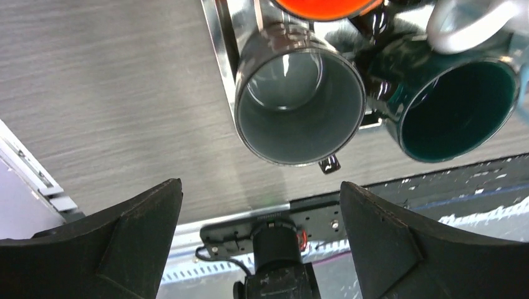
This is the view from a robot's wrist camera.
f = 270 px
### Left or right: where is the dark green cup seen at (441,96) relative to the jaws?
right

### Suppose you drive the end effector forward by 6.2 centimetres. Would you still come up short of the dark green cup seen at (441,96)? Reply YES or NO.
YES

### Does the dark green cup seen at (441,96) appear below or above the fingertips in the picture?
above

